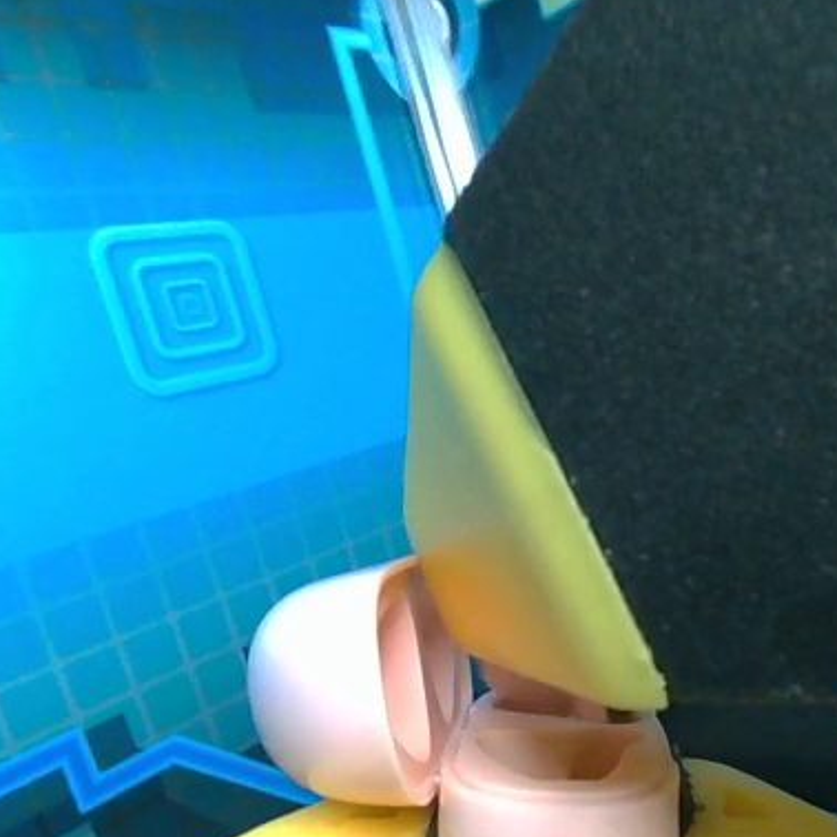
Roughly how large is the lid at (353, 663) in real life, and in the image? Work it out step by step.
True span ≈ 1.9 cm
Edges: (331, 581), (392, 805)
Span in the image = √((392 - 331)² + (805 - 581)²) = 232 px
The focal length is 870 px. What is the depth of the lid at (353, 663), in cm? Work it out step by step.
Depth = focal length · true span / span in the image = 870 · 1.9 / 232 = 7.1 cm
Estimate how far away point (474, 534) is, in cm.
6.6
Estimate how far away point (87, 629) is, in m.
0.531
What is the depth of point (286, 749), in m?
0.072
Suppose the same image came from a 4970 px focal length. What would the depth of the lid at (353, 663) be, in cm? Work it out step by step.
Depth = focal length · true span / span in the image = 4970 · 1.9 / 232 = 40.7 cm
